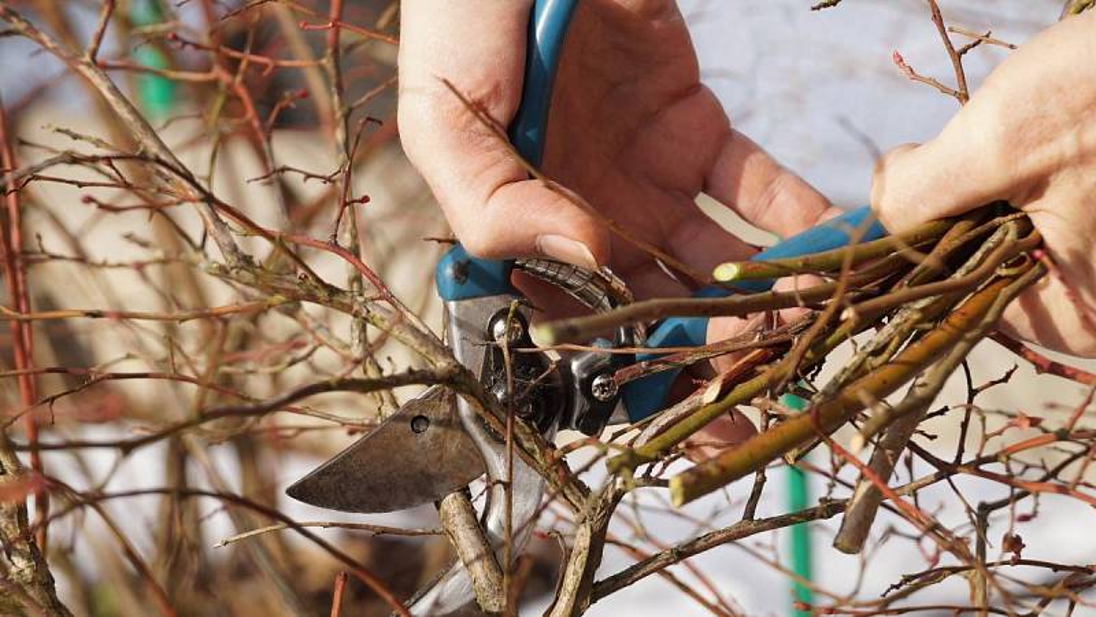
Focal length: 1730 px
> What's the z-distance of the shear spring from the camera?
Approximately 434 mm.
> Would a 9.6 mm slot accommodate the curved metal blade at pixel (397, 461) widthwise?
No.
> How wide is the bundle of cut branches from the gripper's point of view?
Approximately 49 mm.
